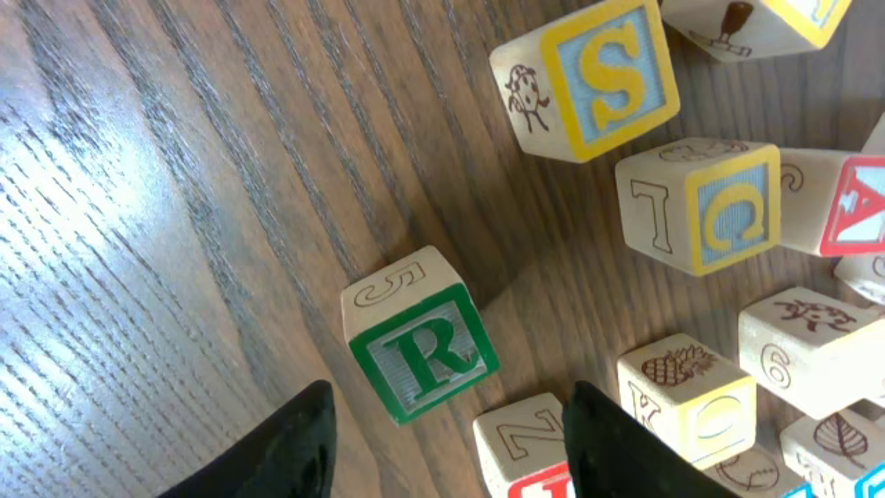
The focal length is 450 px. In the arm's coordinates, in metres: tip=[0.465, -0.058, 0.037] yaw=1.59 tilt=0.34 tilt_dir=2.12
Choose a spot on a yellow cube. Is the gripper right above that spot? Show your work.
Yellow cube: at (686, 389)
Spot straight below the gripper: (426, 376)
Offset right in the picture ≈ 0.084 m
Offset up in the picture ≈ -0.021 m
Picture right, in the arm's axes = (cos(yaw), sin(yaw)) = (cos(1.59), sin(1.59)) = (-0.019, 1.000)
Picture up, in the arm's axes = (-sin(yaw), cos(yaw)) = (-1.000, -0.019)
Move = offset right · picture right + offset up · picture up = 0.084 · (-0.019, 1.000) + (-0.021) · (-1.000, -0.019) = (0.019, 0.084) m
New position = tip + move = (0.465, -0.058) + (0.019, 0.084) = (0.484, 0.026) m
Distance to move = √(0.019² + 0.084²) = 0.086 m
Lined up (within 0.02 m)? 0.086 ≥ 0.02, so no
